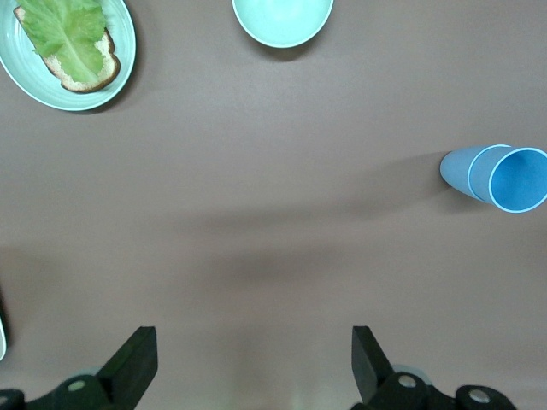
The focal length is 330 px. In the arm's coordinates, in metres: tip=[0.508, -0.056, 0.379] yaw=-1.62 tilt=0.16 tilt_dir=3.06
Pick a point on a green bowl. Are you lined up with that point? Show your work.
Green bowl: pixel (278, 23)
Going straight down, the gripper lands at: (270, 190)
Offset right in the image: about 0.017 m
Offset up in the image: about 0.242 m
Image right, in the arm's axes = (cos(yaw), sin(yaw)) = (cos(-1.62), sin(-1.62)) = (-0.049, -0.999)
Image up, in the arm's axes = (-sin(yaw), cos(yaw)) = (0.999, -0.049)
Move = offset right * image right + offset up * image up = 0.017 * (-0.049, -0.999) + 0.242 * (0.999, -0.049) = (0.241, -0.029) m
New position = tip + move = (0.508, -0.056) + (0.241, -0.029) = (0.749, -0.085) m
Length of the move = sqrt(0.241^2 + (-0.029)^2) = 0.243 m
Lined up (within 0.02 m)? 0.243 >= 0.02, so no
